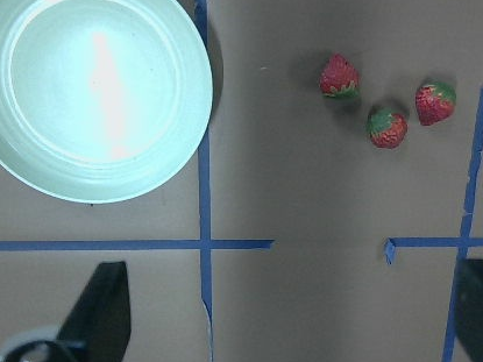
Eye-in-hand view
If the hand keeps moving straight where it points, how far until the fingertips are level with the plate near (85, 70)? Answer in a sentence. Measured along the approach axis, the fingertips are short of the plate near (85, 70) by 29.4 cm.
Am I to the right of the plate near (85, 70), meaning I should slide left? Yes.
